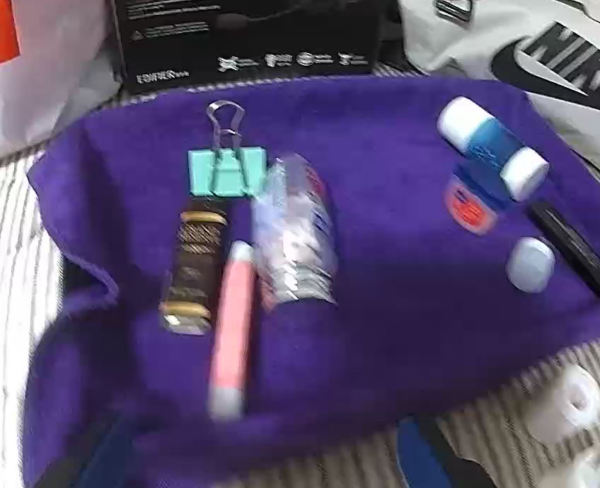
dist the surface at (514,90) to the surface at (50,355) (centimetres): 36
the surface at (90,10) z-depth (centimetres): 24
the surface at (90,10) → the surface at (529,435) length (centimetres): 36
